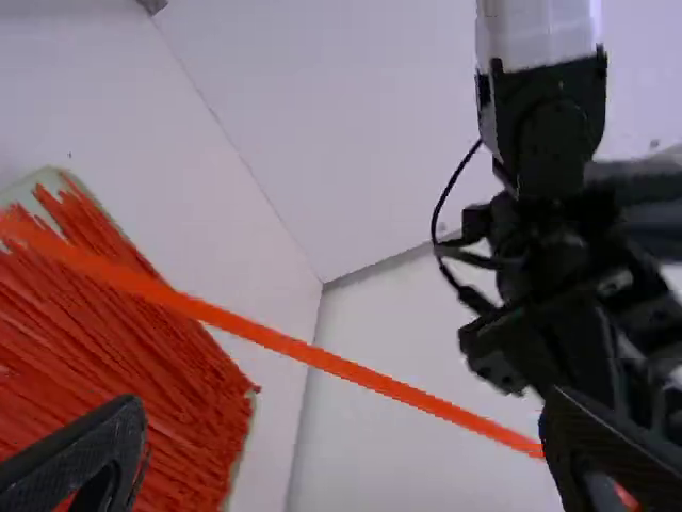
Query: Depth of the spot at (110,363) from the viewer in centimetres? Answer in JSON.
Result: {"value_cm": 38.1}
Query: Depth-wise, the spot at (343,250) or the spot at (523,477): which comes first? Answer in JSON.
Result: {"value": "spot at (523,477)"}
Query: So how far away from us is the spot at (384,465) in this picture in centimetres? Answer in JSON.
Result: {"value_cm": 57.5}
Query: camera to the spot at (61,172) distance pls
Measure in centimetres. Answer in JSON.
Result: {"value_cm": 41.4}
